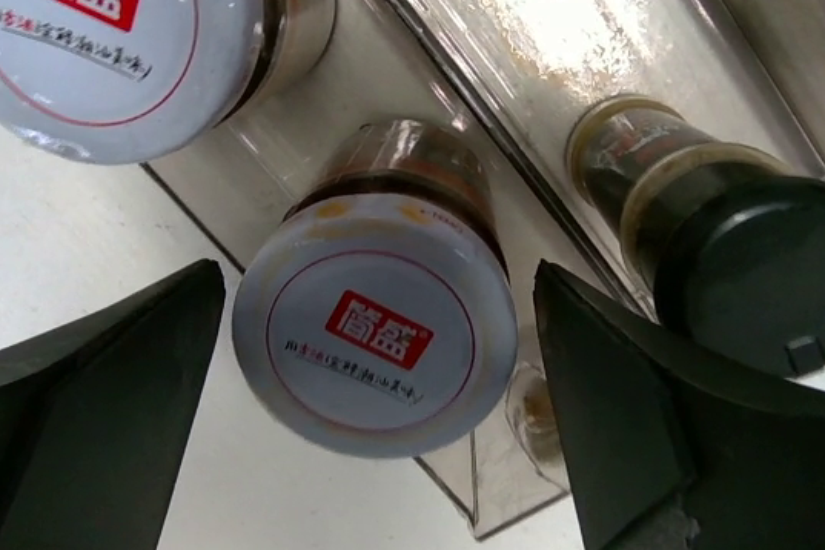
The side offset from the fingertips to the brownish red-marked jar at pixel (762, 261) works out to 0.071 m to the right.
